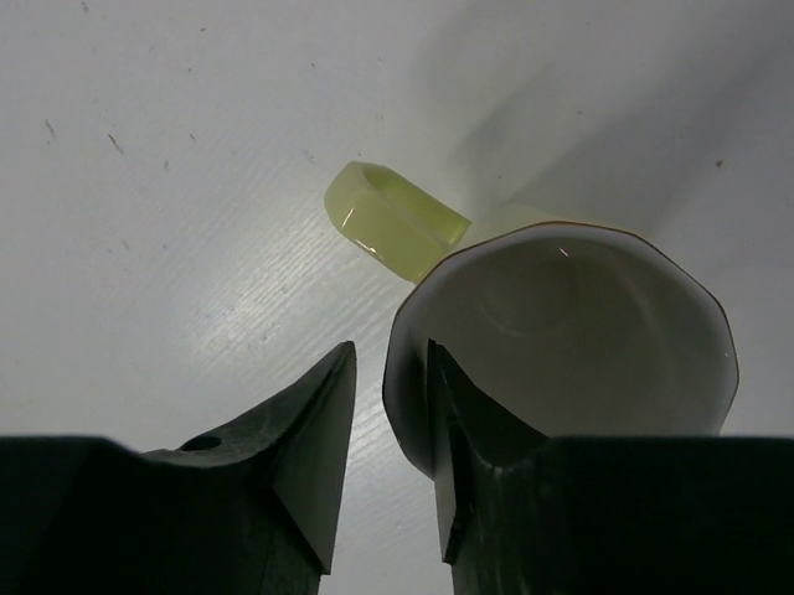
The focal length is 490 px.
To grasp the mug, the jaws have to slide right.
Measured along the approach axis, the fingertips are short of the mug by 5.1 cm.
